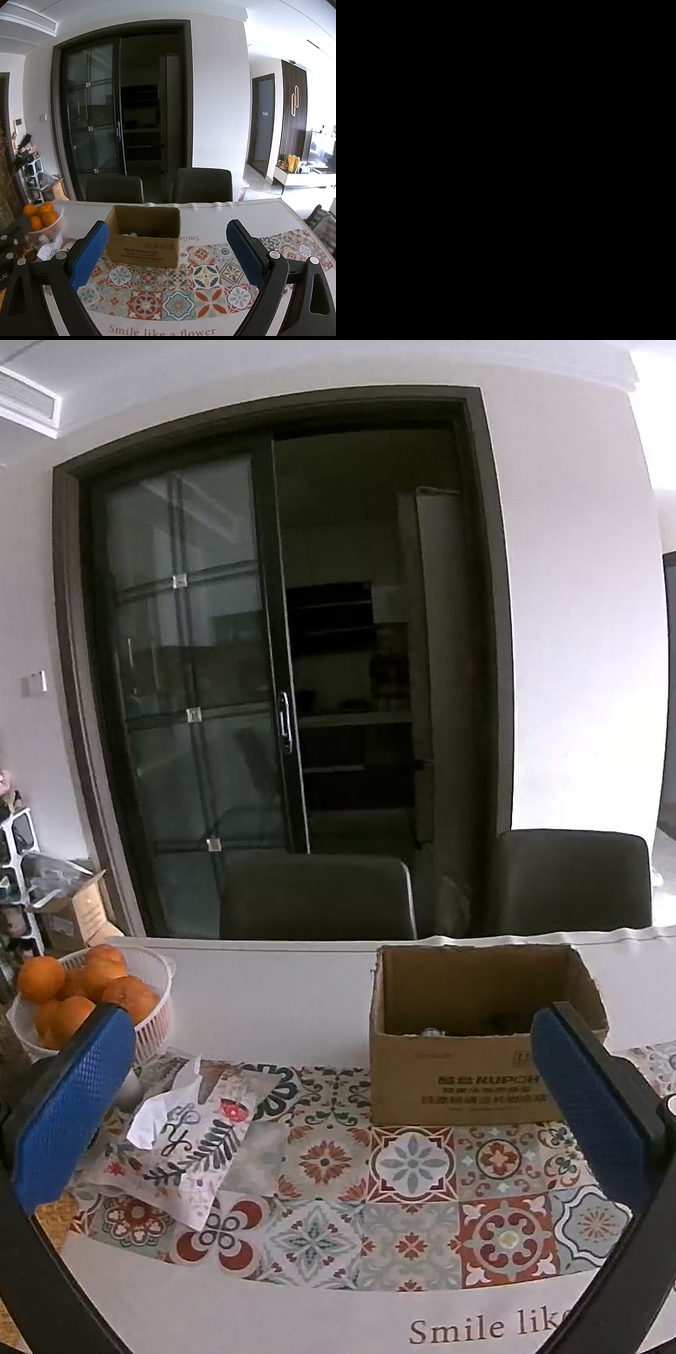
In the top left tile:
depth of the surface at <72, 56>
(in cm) It's roughly 127.5 cm from the lens.
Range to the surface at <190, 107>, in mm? The surface at <190, 107> sits about 1437 mm away.
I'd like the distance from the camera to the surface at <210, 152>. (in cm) It's roughly 159.1 cm from the lens.
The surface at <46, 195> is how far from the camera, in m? About 1.572 m.
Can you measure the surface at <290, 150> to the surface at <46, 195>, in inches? Straight line: 154.5 in.
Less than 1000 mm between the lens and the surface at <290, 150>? No.
